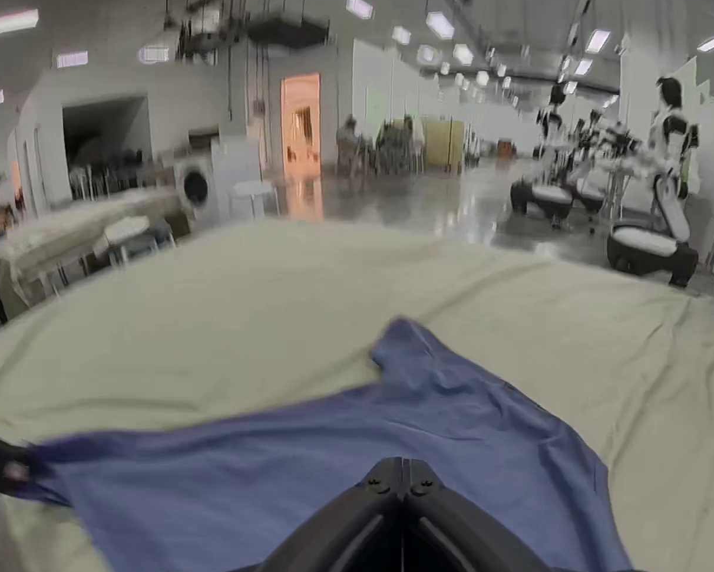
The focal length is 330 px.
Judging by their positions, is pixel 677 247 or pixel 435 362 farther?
pixel 677 247

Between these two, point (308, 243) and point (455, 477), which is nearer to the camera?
point (455, 477)

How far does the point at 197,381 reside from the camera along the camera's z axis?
426mm

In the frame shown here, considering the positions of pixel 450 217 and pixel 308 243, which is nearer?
pixel 308 243

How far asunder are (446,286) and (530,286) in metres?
0.20

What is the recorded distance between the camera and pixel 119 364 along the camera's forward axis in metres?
0.46

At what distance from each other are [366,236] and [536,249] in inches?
82.41

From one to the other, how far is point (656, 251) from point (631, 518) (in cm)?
235.9

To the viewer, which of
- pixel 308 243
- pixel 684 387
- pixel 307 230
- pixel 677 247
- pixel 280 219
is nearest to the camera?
pixel 684 387

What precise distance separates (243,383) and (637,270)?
2560 millimetres

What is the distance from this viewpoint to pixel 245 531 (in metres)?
0.23

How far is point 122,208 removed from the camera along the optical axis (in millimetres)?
1591

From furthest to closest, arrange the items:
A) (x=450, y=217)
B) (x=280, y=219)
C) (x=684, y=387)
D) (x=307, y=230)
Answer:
(x=450, y=217) → (x=280, y=219) → (x=307, y=230) → (x=684, y=387)

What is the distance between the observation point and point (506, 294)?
25.45 inches

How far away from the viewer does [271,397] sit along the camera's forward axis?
39.7 centimetres

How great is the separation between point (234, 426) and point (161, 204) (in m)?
1.95

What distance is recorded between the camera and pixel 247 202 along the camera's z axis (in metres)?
2.58

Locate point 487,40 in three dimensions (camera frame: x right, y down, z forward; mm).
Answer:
(2871, -6034, 6325)

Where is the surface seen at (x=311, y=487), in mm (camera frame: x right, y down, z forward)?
(-47, 188, 277)

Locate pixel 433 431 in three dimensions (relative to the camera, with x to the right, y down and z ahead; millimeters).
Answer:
(82, 159, 335)

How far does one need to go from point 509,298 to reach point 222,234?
0.98m

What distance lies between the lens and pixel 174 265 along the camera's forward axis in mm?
893

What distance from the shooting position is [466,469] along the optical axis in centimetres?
28.6
